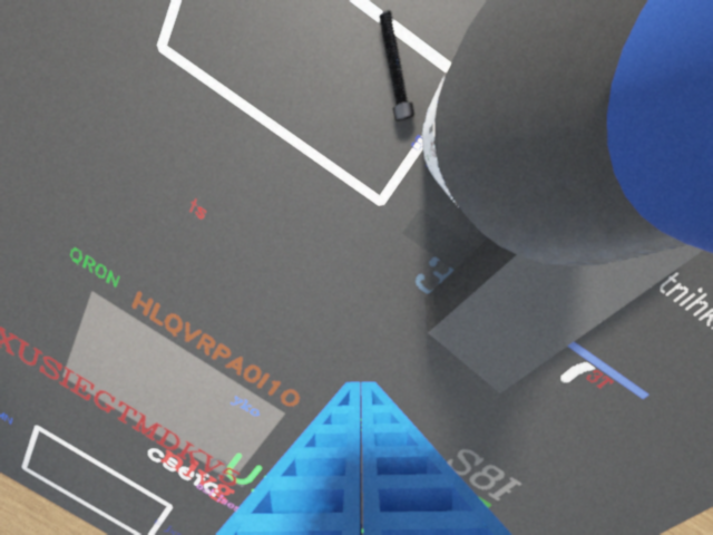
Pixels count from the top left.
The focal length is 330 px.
I need the actual distance from the bolt at pixel 394,68 to the block at pixel 531,305, not the on-screen one. Answer: 11.5 cm
i need the depth for the block at pixel 531,305 Answer: 13.4 cm
Can you tell if the point at 28,18 is closer to the camera than the bolt at pixel 394,68? (yes/no) Answer: no
Report the point-to-point distance between the point at 560,105 and the point at 329,358. Answer: 18.7 cm
Measure the straight-line distance from the point at 253,297 to the bottle at pixel 555,127. Answer: 18.4 cm
Does the point at 260,20 sit beyond the 6 cm mark from the camera? (yes/no) Answer: yes
